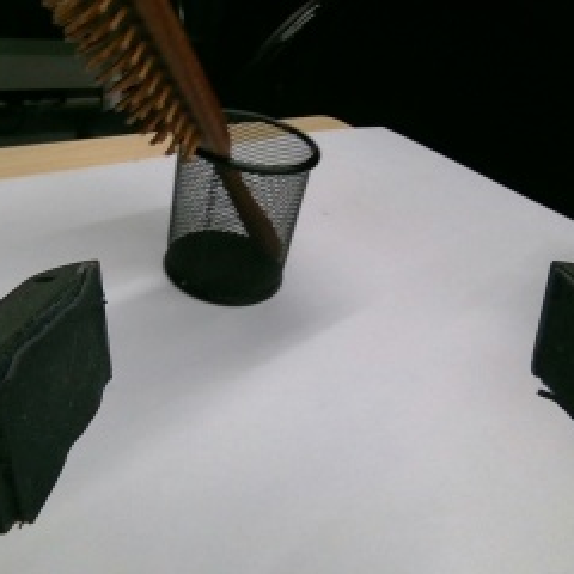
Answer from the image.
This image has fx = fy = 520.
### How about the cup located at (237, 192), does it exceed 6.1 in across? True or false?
False

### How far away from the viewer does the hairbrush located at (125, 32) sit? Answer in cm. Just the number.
21.3

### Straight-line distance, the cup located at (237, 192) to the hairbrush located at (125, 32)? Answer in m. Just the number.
0.100

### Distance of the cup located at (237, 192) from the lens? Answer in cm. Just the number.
28.8

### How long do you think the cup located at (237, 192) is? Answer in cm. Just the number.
12.9

